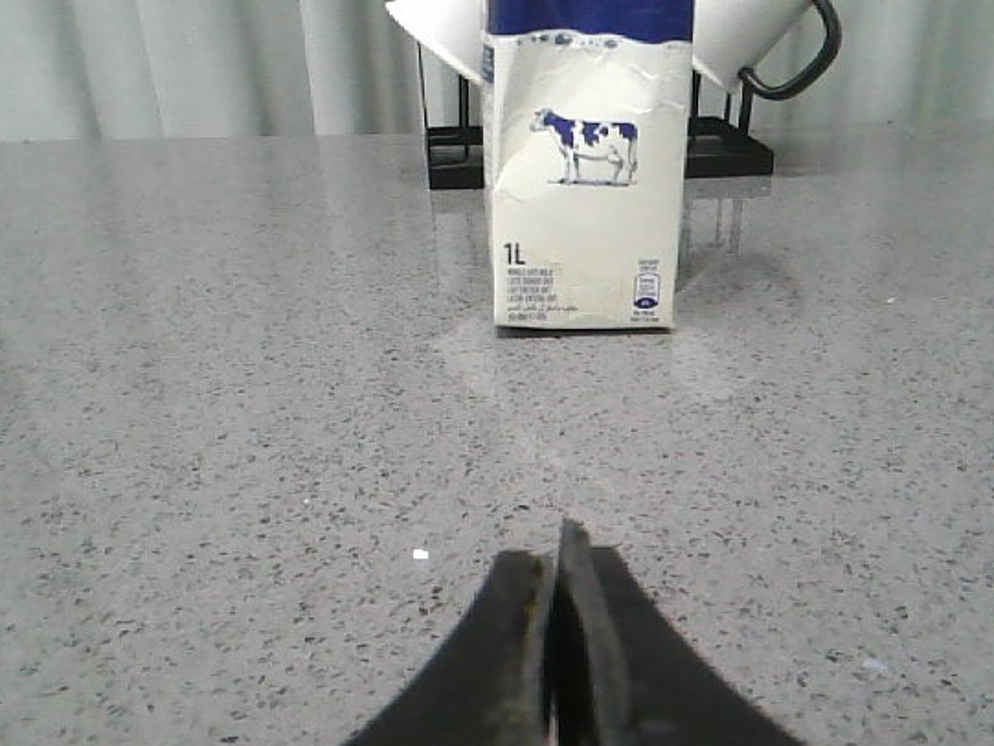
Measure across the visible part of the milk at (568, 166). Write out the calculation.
Actual size ≈ 7.4 cm
Edge pixels: (484, 166), (684, 166)
Size in pixels = 684 − 484 = 200 px
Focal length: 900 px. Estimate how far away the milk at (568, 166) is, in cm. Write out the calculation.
Depth = focal length × actual size ÷ size in pixels = 900 × 7.4 ÷ 200 = 33.3 cm
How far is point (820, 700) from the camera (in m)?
0.191
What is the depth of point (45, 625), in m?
0.215
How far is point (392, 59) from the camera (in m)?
0.717
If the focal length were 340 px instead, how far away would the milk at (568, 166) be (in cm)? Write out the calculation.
Depth = focal length × actual size ÷ size in pixels = 340 × 7.4 ÷ 200 = 12.6 cm
